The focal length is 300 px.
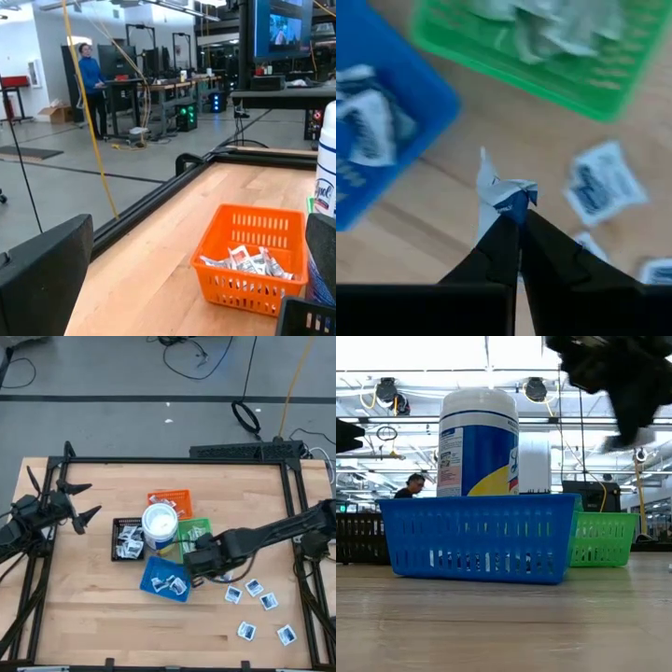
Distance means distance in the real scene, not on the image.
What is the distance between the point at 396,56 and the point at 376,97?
3.3 centimetres

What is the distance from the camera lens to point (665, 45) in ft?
0.644

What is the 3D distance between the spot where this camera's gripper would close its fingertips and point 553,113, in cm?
11.9

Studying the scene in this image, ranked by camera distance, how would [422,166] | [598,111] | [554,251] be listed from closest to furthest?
1. [554,251]
2. [598,111]
3. [422,166]

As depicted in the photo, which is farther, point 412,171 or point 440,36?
point 412,171

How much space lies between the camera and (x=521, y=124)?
0.214m

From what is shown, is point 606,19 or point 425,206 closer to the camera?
point 606,19

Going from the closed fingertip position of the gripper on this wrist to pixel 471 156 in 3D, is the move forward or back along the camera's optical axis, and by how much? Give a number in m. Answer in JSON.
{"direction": "forward", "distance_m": 0.112}

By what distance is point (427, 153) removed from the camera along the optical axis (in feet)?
0.730

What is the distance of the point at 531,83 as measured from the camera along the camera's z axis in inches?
6.01

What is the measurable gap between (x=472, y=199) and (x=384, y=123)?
8.4cm

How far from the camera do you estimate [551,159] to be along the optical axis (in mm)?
219

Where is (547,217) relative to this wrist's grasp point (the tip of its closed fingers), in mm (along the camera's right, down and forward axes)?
(28, 18, 121)

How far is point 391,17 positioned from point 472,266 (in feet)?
0.633

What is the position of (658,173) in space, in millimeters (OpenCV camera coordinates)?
(108, 4, 218)

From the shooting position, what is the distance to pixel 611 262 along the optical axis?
0.782 ft

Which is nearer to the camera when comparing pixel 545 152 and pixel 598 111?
pixel 598 111

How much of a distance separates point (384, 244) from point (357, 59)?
0.145 m

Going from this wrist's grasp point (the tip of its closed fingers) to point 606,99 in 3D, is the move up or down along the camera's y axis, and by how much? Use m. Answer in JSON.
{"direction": "up", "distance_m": 0.055}

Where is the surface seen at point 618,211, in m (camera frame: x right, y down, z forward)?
(0.083, 0.032, 0.227)

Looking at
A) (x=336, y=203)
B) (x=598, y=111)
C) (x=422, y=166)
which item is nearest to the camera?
(x=598, y=111)

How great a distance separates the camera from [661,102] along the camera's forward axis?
0.674ft

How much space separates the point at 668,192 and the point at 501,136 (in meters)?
0.125

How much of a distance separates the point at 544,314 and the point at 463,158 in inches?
6.31

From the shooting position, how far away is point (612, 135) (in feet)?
0.698

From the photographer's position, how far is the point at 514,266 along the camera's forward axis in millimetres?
67

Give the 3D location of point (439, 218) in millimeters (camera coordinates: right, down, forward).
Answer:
(-51, 40, 236)
